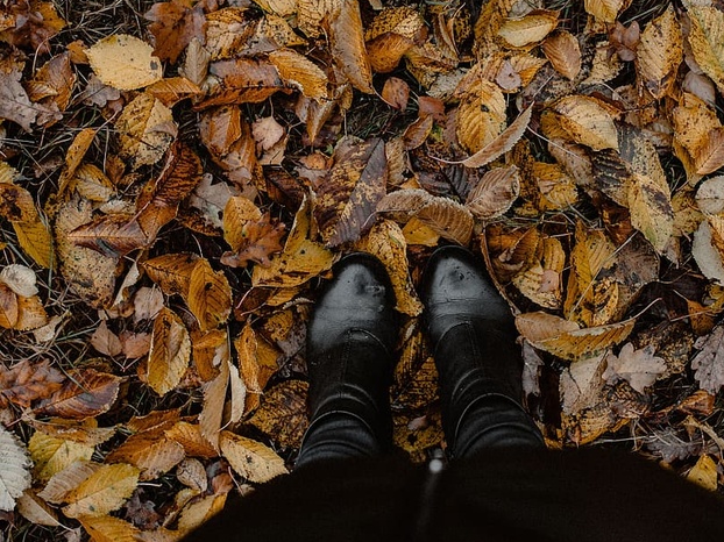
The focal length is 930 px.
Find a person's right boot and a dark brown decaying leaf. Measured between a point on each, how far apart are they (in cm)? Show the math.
Person's right boot: at (468, 337), depth ≈ 96.3 cm
Dark brown decaying leaf: at (350, 191), depth ≈ 98.2 cm
Offset across the image ≈ 19.5 cm
Depth offset = 98.2 − 96.3 = 1.9 cm
Total distance = √(offset across the image² + depth offset²) = √(19.5² + 1.9²) = 19.6 cm
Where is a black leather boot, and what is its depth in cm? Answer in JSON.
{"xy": [350, 361], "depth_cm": 96.6}
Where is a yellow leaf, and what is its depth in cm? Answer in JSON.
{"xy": [569, 335], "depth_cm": 98.0}
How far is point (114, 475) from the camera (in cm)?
97.6
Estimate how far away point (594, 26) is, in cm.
97.7
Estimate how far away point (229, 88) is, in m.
0.977
